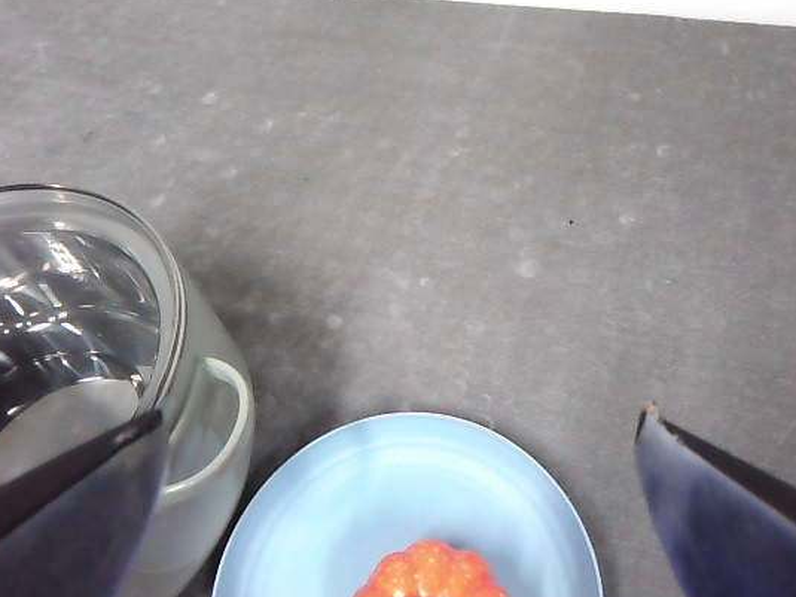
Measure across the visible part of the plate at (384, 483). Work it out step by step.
Actual size ≈ 19.0 cm
Opposite edges: (232, 535), (586, 535)
Size in pixels = 586 - 232 = 354 px
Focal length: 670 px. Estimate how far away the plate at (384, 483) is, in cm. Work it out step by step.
Depth = focal length · actual size / size in pixels = 670 · 19.0 / 354 = 36.0 cm
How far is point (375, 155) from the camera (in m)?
0.575
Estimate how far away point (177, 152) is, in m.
0.607
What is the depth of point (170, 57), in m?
0.700
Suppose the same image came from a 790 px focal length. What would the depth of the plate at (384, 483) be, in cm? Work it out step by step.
Depth = focal length · actual size / size in pixels = 790 · 19.0 / 354 = 42.4 cm
